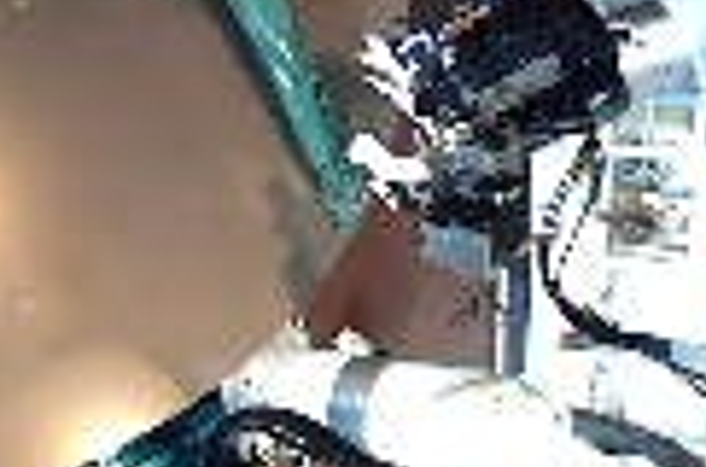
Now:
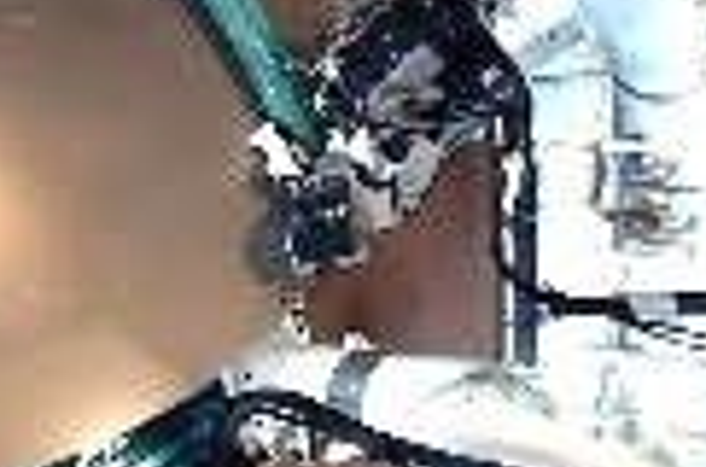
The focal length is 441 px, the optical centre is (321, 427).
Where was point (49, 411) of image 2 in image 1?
[43, 423]
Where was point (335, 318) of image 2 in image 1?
[334, 315]
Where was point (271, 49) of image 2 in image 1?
[289, 43]
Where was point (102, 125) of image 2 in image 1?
[102, 120]
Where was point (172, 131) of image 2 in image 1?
[175, 128]
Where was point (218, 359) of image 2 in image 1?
[217, 367]
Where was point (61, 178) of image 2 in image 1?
[57, 176]
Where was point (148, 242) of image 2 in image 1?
[148, 245]
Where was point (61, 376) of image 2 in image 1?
[55, 386]
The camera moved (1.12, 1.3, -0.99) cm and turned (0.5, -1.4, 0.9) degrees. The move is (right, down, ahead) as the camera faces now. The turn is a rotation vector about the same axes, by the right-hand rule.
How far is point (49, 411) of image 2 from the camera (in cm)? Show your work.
In image 1: (43, 423)
Lens distortion: too large to triangulate
Estimated depth ≈ 26.5 cm
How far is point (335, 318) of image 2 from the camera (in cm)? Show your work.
In image 1: (334, 315)
Lens distortion: small
With the camera's turn undone = (334, 315) rotated by (-0.5, 1.4, -0.9) degrees = (343, 319)
Parallax in x = 343 - 335 = 8 px, too small to triangulate
Estimated depth ≈ 168.4 cm
